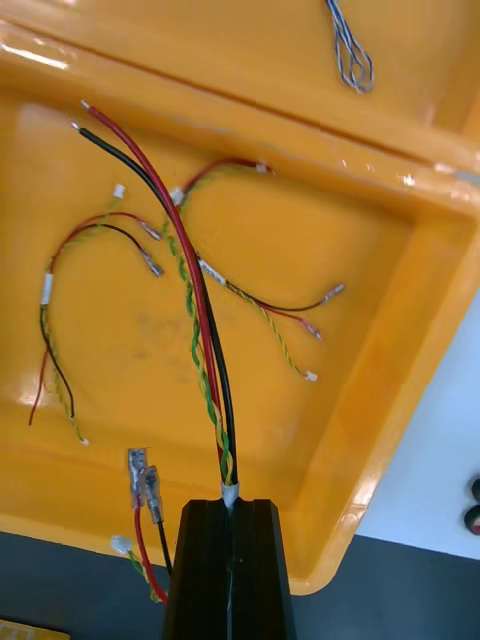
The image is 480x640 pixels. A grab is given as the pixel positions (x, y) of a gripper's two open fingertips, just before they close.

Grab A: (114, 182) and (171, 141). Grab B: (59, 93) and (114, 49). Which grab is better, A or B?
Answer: A

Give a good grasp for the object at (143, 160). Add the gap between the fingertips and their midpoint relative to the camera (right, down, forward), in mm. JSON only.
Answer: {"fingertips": [[140, 335], [272, 243]], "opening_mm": 60, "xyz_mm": [-10, -11, 146]}

